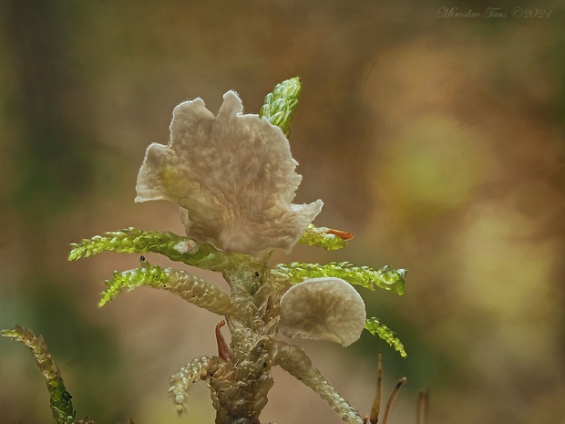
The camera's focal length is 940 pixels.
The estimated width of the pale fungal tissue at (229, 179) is 1.0 cm.
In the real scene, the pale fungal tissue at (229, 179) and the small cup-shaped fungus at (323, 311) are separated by 1.1 cm, point to point.
